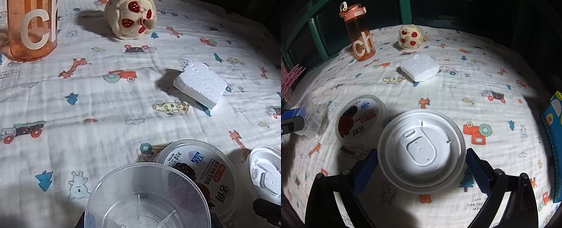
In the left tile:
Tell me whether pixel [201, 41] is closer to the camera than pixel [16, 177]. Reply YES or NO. NO
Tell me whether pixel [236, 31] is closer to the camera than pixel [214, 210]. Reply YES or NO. NO
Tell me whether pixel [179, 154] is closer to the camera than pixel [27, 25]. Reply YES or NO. YES
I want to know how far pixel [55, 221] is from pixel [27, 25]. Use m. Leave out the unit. 0.231
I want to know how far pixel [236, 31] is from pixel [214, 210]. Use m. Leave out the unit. 0.541
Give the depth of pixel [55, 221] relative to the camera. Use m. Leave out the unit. 0.155
